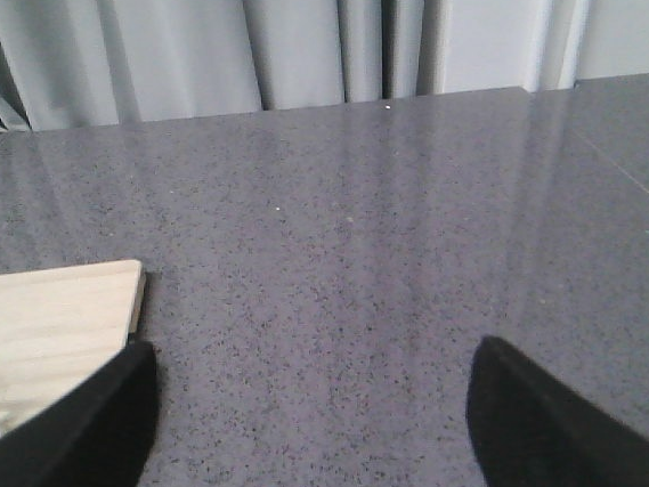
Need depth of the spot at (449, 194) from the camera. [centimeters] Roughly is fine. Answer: 54 centimeters
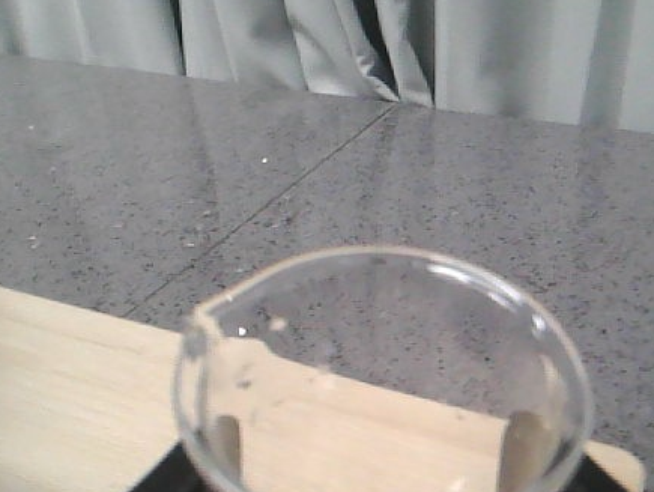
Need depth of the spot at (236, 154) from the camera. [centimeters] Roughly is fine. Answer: 48 centimeters
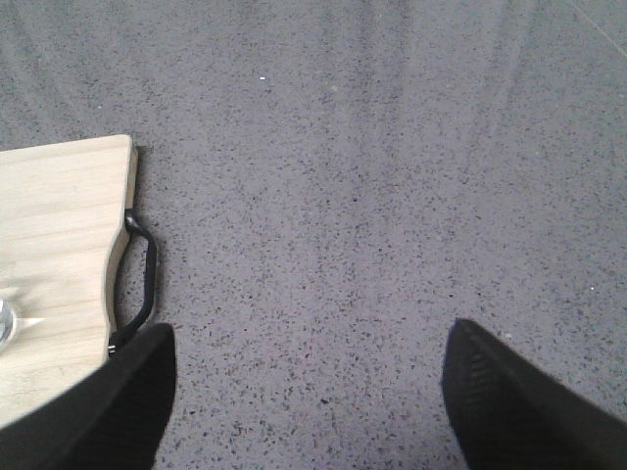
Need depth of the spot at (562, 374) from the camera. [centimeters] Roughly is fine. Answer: 27 centimeters
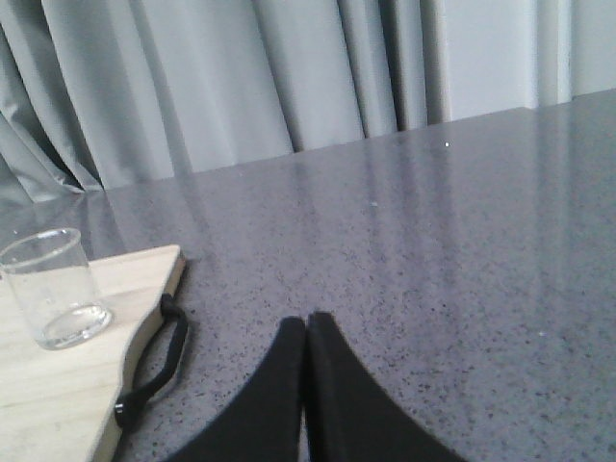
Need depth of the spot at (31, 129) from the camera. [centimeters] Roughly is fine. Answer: 66 centimeters
